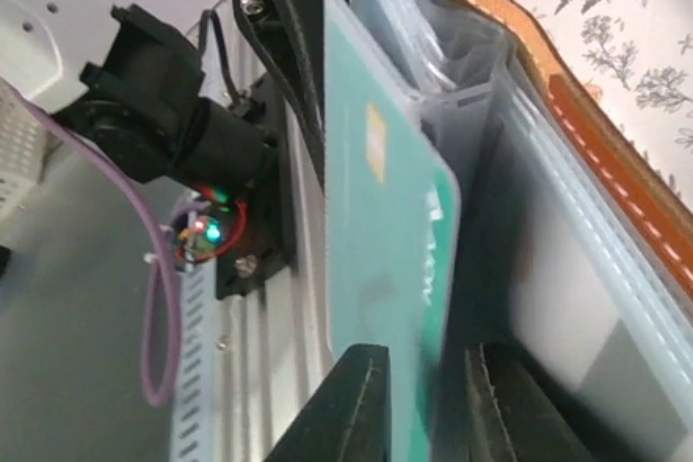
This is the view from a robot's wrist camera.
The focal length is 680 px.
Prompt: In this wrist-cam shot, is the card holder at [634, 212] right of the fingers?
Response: Yep.

